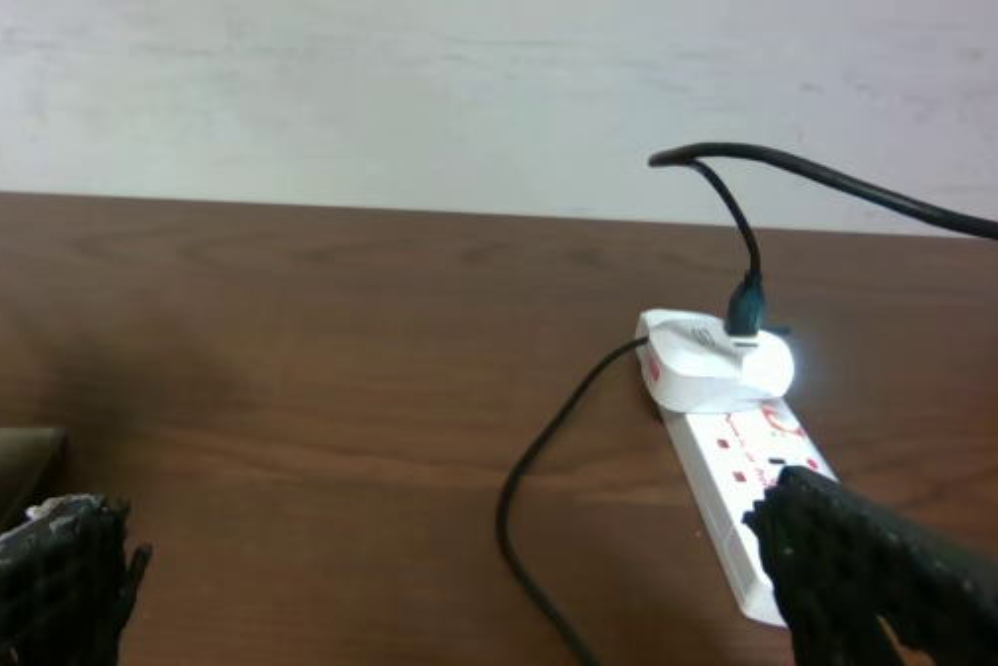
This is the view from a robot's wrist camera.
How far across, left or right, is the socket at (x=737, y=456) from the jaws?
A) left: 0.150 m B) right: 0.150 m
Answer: B
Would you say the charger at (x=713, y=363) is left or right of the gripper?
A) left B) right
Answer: B
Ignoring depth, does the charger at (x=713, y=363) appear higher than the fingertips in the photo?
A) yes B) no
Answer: A
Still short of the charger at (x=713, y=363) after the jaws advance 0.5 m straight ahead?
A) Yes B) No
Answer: B
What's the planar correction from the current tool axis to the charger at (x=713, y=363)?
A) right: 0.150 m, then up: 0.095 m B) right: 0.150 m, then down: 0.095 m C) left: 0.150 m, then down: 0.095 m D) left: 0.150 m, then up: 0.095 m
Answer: B
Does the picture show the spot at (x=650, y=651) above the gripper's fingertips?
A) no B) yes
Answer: A
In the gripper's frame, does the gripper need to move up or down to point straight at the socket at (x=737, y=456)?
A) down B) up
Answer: A
